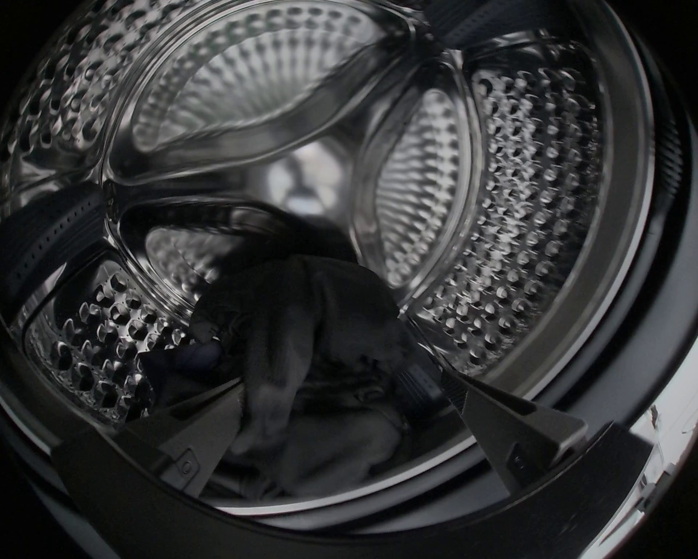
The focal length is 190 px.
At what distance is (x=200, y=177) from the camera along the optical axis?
137mm

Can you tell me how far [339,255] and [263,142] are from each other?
0.14 m

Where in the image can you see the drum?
(524, 182)

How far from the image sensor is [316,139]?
5.64 inches

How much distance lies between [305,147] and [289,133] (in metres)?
0.02

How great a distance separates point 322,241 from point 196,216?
142 millimetres

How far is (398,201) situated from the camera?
21.3cm

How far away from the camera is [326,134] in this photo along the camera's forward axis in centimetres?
14.3

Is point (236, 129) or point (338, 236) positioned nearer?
point (236, 129)

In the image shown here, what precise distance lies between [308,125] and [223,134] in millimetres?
76

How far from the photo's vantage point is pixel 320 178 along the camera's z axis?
0.539 feet

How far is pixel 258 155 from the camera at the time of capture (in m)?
0.14

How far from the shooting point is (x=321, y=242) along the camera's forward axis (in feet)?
0.66

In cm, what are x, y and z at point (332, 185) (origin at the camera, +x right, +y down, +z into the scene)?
(-1.5, -9.0, 17.1)

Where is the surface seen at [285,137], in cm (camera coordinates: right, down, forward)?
(-5.5, -12.1, 13.4)

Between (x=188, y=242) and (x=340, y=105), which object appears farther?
(x=188, y=242)

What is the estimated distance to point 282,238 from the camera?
0.19 metres
